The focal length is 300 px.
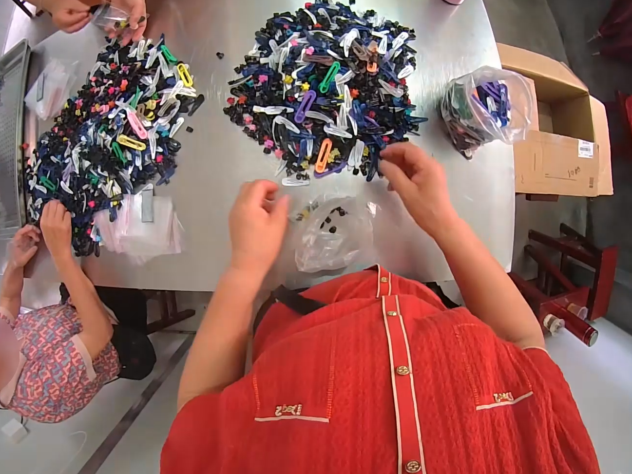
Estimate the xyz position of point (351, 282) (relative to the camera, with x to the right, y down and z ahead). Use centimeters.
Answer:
(4.9, 6.3, 41.2)

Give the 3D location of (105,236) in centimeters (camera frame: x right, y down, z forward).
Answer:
(-43.9, 0.2, 51.7)

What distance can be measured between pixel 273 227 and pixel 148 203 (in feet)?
0.978

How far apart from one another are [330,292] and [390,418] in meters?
0.233

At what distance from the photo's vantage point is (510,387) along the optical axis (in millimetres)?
195

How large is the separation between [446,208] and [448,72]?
31.3 centimetres

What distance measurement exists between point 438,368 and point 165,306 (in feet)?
4.105

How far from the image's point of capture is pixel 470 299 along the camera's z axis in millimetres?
359

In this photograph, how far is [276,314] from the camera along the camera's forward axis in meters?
0.443

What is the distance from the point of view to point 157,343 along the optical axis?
4.054ft

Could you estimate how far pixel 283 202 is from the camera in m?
0.407

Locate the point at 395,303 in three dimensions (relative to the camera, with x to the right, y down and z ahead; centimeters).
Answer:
(9.0, 7.4, 32.5)

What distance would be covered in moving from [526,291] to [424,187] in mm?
1028

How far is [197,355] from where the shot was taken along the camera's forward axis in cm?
35.2

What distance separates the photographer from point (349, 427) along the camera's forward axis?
0.606 feet

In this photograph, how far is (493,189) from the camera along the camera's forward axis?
0.511 metres

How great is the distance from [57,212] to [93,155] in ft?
0.505

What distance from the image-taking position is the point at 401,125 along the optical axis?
1.573ft
